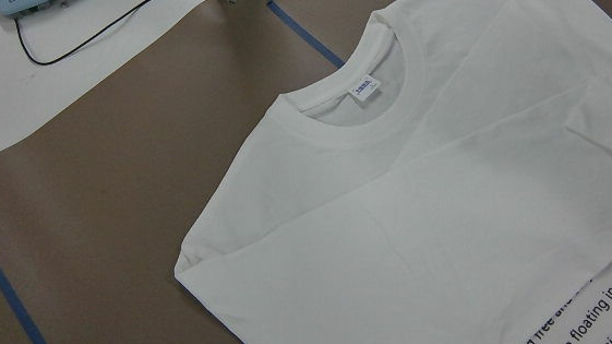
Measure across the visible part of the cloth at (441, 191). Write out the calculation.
True size ≈ 31.0 cm
Edges: (329, 76), (555, 307)
Size in pixels = √((555 - 329)² + (307 - 76)²) = 323 px
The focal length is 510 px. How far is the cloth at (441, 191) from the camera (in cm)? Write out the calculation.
Depth = focal length × true size / size in pixels = 510 × 31.0 / 323 = 48.9 cm
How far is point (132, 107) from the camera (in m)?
0.567
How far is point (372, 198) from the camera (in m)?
0.496
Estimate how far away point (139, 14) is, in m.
0.762
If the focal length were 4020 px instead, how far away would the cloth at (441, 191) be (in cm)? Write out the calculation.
Depth = focal length × true size / size in pixels = 4020 × 31.0 / 323 = 385.8 cm
